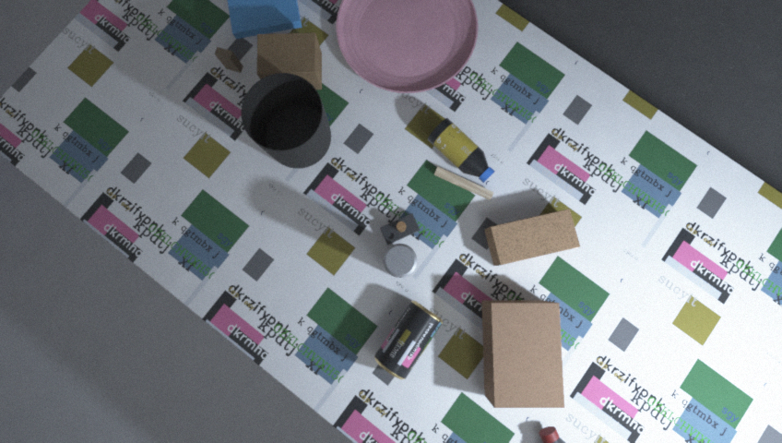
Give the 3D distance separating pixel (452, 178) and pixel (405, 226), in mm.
131

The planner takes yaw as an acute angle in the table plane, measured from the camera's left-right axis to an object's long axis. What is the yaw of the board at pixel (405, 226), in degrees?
24

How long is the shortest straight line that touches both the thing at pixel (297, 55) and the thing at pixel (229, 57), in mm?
49

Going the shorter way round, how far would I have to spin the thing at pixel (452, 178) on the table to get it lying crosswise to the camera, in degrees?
25

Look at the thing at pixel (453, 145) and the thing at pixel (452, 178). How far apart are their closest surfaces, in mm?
8

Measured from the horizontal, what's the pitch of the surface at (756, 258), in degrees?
0

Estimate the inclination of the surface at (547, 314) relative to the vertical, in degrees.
90

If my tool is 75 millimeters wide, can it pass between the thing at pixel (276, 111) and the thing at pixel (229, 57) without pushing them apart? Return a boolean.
true

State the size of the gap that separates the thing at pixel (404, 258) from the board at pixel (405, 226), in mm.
13

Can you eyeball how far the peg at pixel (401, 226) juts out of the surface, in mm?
18

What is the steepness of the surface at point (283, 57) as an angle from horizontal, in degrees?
0

